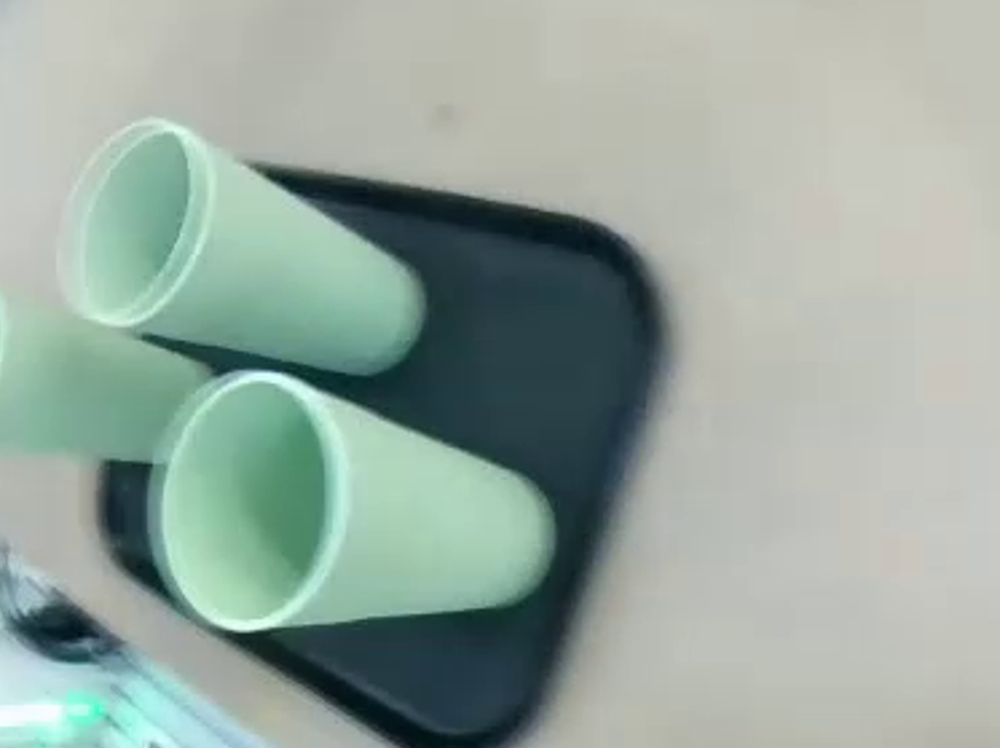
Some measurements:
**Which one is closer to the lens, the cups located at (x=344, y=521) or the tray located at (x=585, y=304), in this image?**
cups

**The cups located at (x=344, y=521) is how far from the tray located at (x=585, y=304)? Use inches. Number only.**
7.7

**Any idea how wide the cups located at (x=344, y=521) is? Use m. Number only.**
0.078

